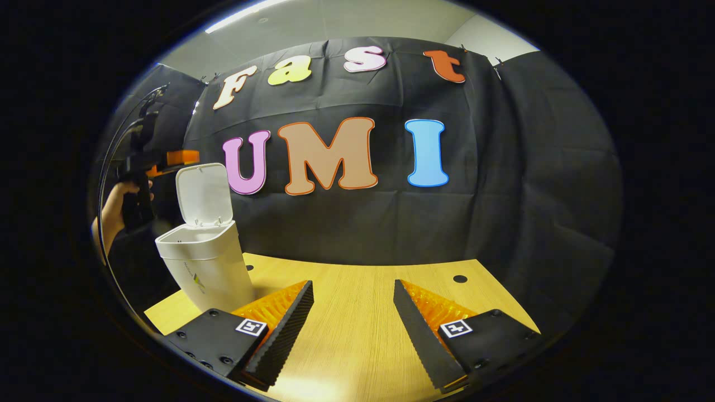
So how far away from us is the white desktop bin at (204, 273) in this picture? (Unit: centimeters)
27.6
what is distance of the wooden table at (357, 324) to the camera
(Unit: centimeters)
39.6
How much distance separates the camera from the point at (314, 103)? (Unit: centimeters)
59.3
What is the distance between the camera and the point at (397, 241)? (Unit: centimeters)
70.4
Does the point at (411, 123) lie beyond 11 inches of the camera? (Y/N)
Y
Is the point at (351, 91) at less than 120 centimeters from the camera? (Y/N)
Y
